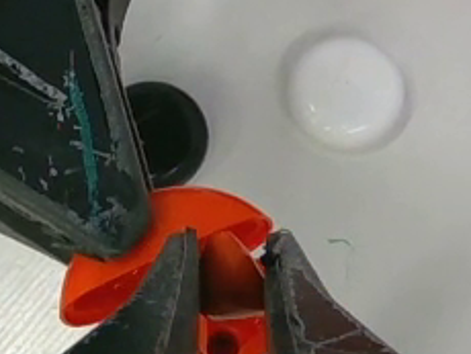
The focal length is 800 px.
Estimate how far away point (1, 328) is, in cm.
32.9
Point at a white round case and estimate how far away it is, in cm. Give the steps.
Position in the image: (347, 89)
Endpoints: (287, 94), (406, 94)
Size in pixels = 406 - 287 = 119 px
Physical size: about 5.0 cm
Distance = focal length * physical size / size in pixels = 800 * 5.0 / 119 = 33.6 cm
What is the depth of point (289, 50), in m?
0.358
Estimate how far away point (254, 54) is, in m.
0.358
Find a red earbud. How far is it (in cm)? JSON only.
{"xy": [236, 271], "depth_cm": 14.6}
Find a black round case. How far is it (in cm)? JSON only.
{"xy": [168, 131], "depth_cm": 33.5}
